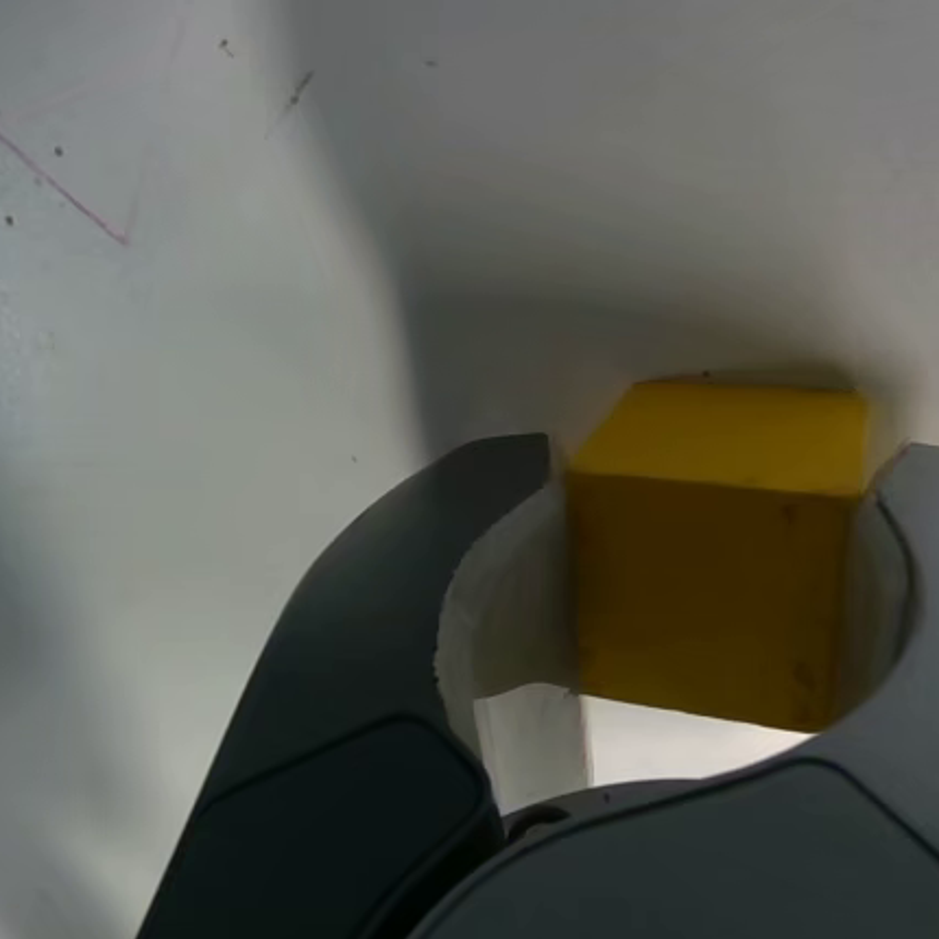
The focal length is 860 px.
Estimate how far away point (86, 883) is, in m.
0.290
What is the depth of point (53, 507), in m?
0.204
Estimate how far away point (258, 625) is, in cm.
20.1
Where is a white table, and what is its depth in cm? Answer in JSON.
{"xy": [145, 263], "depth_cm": 16.3}
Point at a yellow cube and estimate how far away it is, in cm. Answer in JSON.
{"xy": [715, 549], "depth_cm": 10.9}
